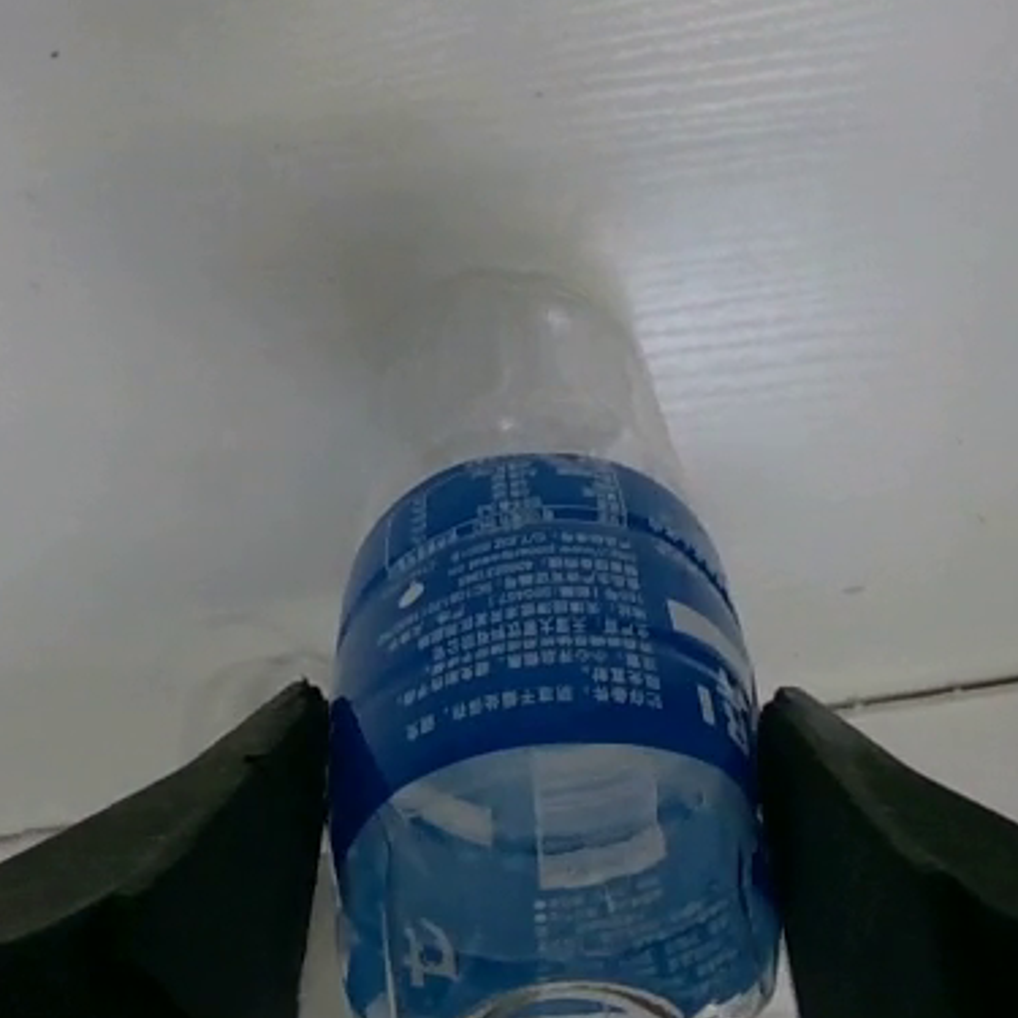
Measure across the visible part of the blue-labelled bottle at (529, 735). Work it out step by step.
Actual size ≈ 5.4 cm
Edges: (334, 754), (753, 714)
Size in the image = √((753 - 334)² + (754 - 714)²) = 421 px
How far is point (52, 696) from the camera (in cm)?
30.9
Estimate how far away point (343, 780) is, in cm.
13.4
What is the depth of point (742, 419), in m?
0.276
